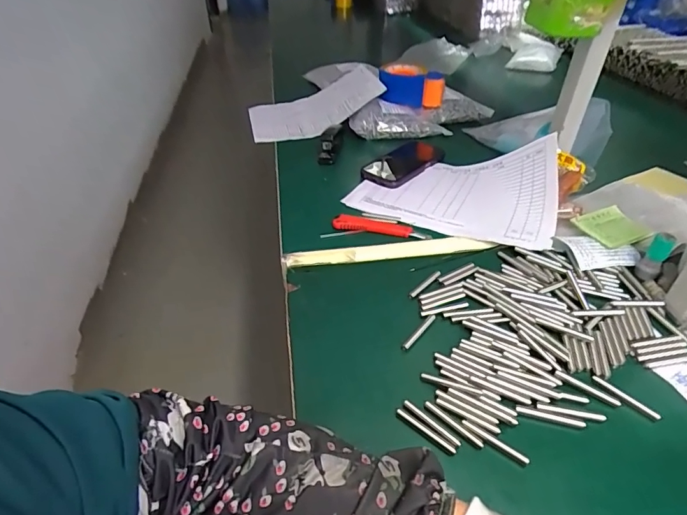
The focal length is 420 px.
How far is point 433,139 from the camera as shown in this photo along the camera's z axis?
0.877 metres

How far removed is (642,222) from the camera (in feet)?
1.977

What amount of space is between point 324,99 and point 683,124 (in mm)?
905

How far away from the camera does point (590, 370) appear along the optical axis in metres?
0.422

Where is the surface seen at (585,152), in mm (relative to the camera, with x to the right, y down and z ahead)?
(424, -183, 743)

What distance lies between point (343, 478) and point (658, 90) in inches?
53.98

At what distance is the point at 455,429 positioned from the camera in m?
0.374

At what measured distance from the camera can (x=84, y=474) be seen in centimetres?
22.1

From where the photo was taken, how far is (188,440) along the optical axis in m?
0.274

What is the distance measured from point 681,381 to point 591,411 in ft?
0.362

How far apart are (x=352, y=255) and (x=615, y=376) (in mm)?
318

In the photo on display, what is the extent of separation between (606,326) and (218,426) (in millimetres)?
412

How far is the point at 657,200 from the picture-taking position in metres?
0.631

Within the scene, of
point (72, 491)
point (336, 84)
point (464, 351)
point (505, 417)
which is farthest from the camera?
point (336, 84)

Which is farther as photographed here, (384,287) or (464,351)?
(384,287)

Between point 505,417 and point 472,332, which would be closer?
point 505,417

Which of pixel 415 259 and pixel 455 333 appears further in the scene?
pixel 415 259

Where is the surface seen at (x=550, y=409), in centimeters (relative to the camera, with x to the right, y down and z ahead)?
(19.0, 13.9, 38.9)

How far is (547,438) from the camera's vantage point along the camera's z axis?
36.9 centimetres

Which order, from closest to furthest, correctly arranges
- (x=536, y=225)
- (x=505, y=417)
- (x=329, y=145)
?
(x=505, y=417) → (x=536, y=225) → (x=329, y=145)

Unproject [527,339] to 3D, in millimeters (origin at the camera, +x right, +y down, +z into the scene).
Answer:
(193, 86, 445)

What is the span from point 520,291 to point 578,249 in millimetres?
118

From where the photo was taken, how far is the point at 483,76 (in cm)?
136.5
